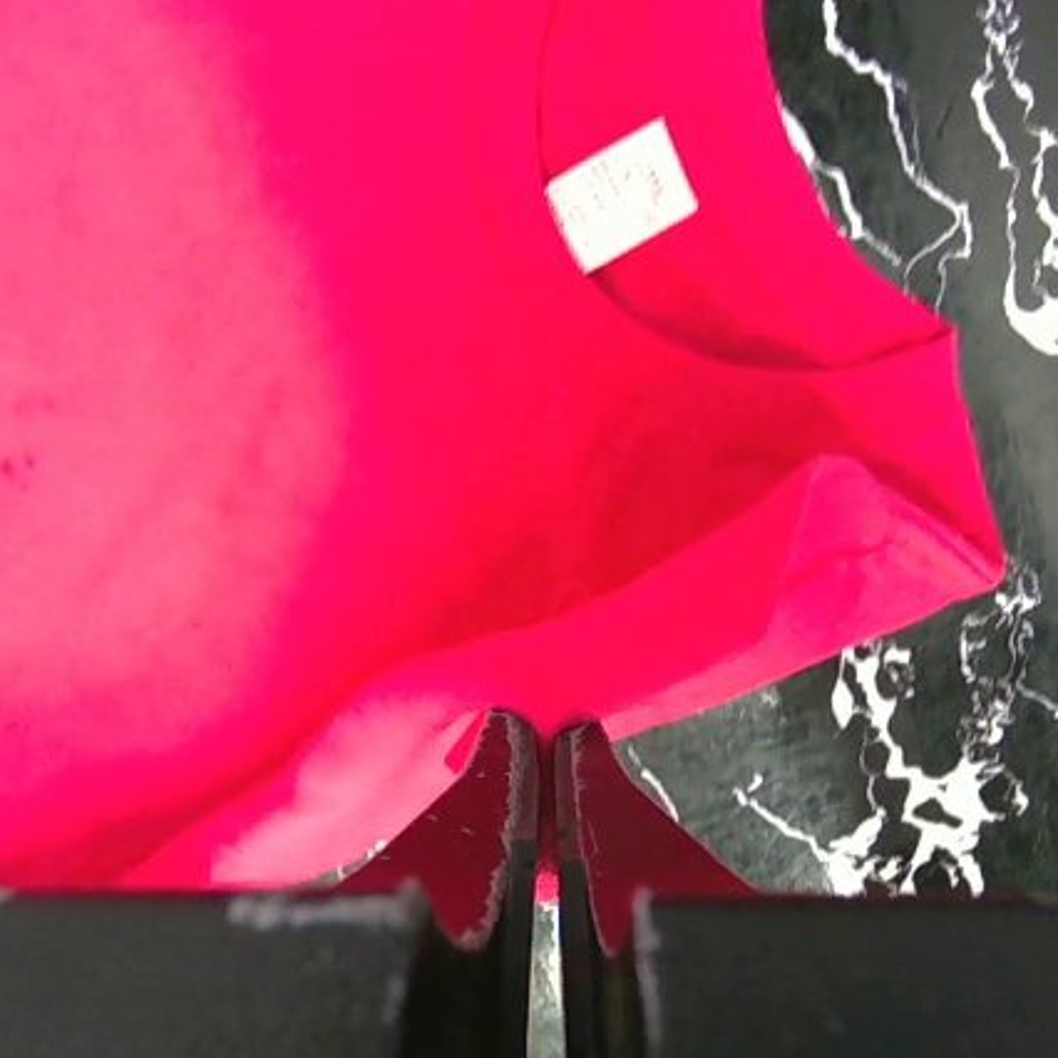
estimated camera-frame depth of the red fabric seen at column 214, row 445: 28.8 centimetres
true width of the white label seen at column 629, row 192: 3.5 centimetres
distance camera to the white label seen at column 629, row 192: 25.4 centimetres
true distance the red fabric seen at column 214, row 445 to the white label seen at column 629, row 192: 13.9 centimetres
